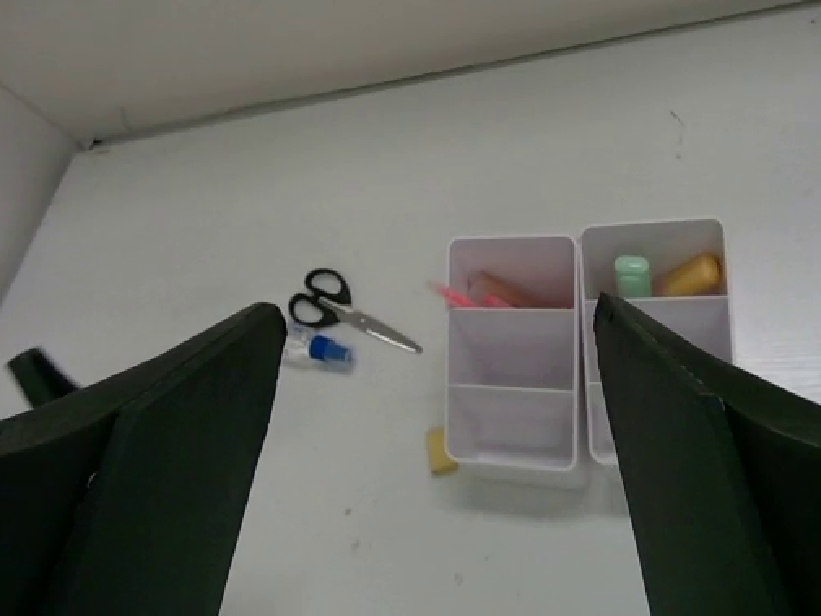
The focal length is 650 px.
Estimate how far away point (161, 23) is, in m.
0.773
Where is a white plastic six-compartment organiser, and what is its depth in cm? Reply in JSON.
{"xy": [519, 397], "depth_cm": 45.7}
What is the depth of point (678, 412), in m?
0.093
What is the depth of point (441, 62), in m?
0.796
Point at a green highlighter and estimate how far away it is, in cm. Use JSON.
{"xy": [631, 267], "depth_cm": 43.5}
